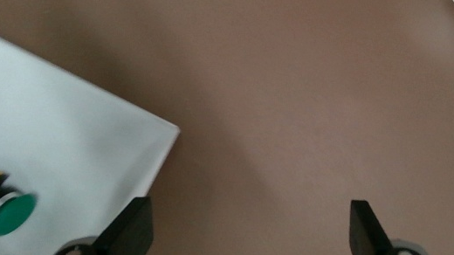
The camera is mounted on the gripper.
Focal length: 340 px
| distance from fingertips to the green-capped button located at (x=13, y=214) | 0.288 metres |
